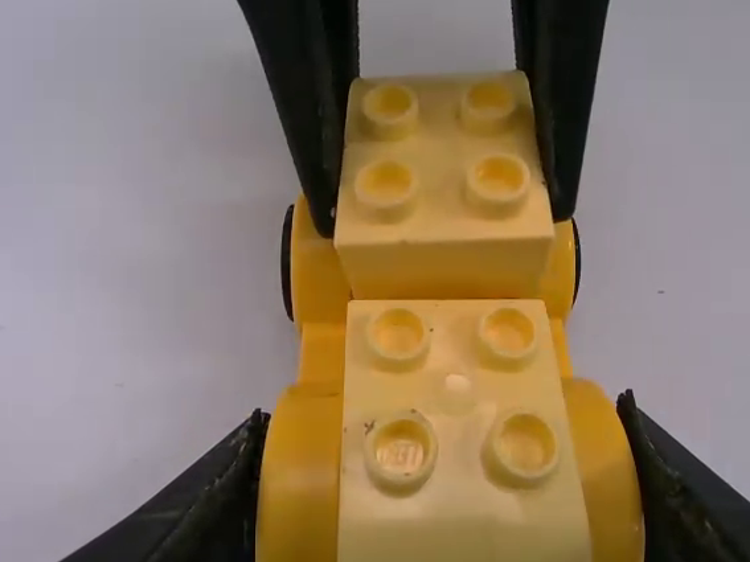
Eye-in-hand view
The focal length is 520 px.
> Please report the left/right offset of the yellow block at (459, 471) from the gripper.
0.4 cm right
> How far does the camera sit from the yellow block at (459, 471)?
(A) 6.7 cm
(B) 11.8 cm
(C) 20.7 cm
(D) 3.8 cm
A
